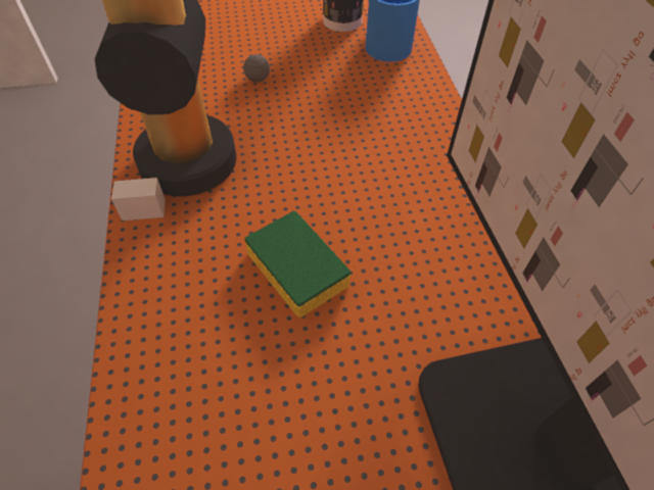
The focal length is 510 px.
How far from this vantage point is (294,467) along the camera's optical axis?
1.471 ft

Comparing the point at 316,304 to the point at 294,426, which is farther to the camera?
the point at 316,304

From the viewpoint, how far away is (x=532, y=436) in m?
0.456

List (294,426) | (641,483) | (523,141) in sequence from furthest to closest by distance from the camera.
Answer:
1. (294,426)
2. (523,141)
3. (641,483)

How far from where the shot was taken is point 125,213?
0.603 meters

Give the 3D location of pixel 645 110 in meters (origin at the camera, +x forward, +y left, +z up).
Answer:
(0.264, -0.165, 0.070)

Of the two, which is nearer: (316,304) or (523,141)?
(523,141)

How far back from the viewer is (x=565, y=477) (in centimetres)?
42.5

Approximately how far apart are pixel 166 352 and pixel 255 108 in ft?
1.265

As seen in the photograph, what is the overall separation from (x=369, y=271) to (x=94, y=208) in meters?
1.299

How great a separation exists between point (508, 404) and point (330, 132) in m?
0.420

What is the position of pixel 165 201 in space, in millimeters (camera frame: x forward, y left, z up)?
(630, 201, 54)

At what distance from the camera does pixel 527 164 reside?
1.247 feet

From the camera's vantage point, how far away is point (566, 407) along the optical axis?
0.405 m

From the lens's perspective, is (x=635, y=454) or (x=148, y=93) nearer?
(x=635, y=454)

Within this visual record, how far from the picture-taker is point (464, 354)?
504 mm

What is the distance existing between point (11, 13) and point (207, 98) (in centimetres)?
145.9

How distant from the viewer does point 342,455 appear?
454mm

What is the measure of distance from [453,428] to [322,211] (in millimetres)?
289

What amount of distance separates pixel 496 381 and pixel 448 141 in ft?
1.139

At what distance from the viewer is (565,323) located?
36.8cm

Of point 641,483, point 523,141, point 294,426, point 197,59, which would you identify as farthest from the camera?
point 197,59

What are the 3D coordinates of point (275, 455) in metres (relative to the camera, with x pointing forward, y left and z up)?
(0.454, 0.046, -0.189)
